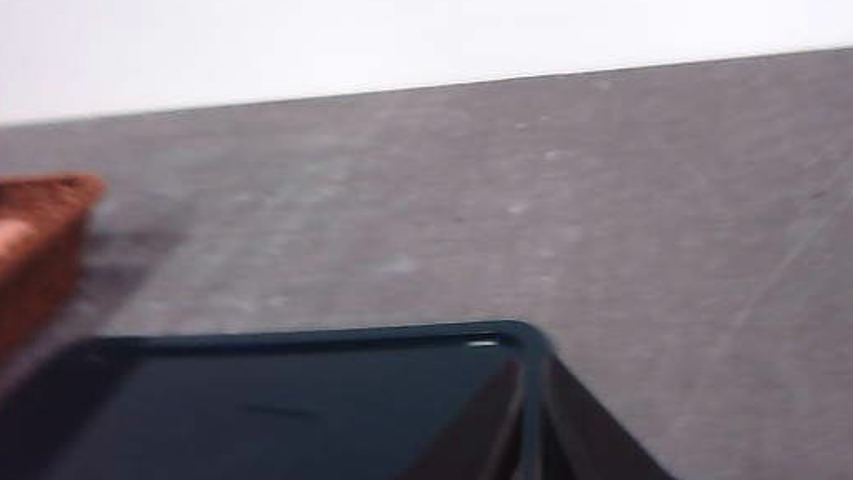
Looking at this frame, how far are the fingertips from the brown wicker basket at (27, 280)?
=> 40.0 centimeters
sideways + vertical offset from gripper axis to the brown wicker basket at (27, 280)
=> left: 27.5 centimeters, then down: 11.9 centimeters
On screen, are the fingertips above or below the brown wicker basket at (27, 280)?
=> below
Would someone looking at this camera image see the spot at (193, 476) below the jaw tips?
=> yes
